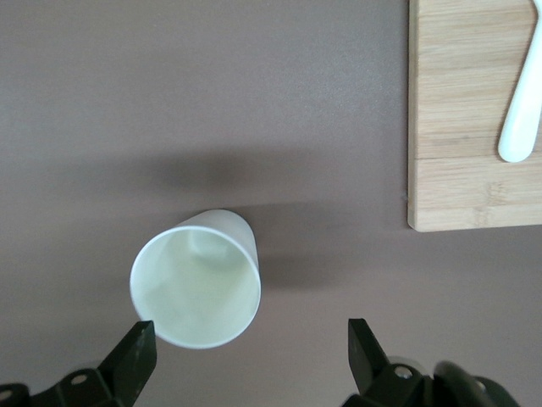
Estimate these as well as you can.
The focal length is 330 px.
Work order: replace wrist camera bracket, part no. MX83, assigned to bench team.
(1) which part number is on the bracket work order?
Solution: The part number on the work order is MX83.
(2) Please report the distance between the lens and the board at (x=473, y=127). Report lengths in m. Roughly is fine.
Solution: 0.23 metres
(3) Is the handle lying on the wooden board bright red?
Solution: No, the handle on the board is white or very pale, not red.
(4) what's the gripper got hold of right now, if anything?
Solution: Nothing, its jaws look empty.
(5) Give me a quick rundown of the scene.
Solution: A white cup sits on a plain grey surface, seen from above. A light wooden board with a pale-handled object on it is in the top right corner. Black gripper parts show along the bottom edge.
